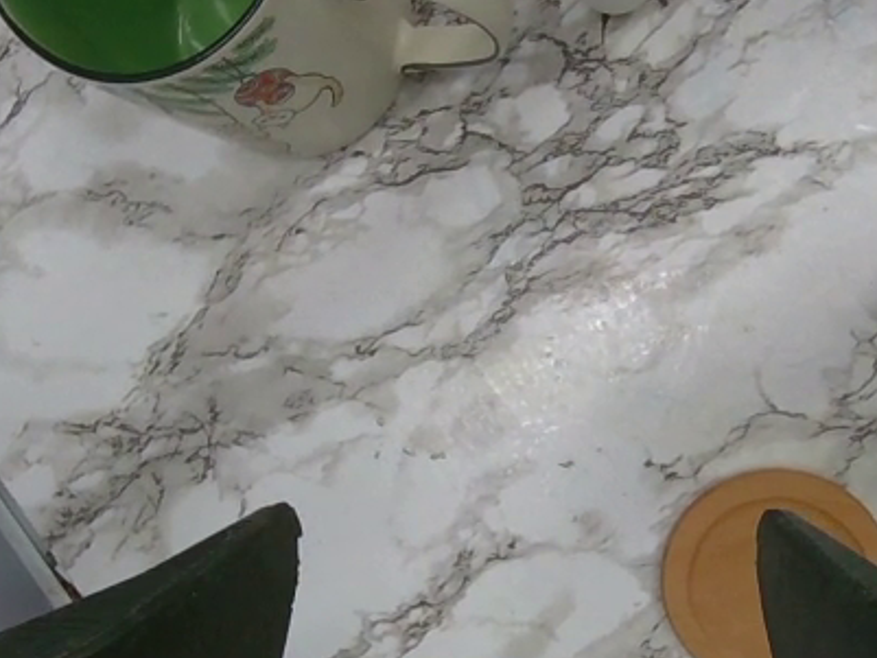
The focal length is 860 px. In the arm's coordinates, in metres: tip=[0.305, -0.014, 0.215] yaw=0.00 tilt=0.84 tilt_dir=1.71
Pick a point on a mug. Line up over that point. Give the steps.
Mug: pixel (263, 55)
Where the gripper would land: (625, 448)
Offset right in the picture ≈ -0.100 m
Offset up in the picture ≈ 0.125 m
Picture right, in the arm's axes = (cos(yaw), sin(yaw)) = (cos(0.00), sin(0.00)) = (1.000, 0.000)
Picture up, in the arm's axes = (-sin(yaw), cos(yaw)) = (0.000, 1.000)
Move = offset right · picture right + offset up · picture up = -0.100 · (1.000, 0.000) + 0.125 · (0.000, 1.000) = (-0.100, 0.125) m
Goal = tip + move = (0.305, -0.014) + (-0.100, 0.125) = (0.205, 0.111) m
Length of the move = √((-0.100)² + 0.125²) = 0.160 m
Already lined up (within 0.02 m)? 0.160 ≥ 0.02, so no
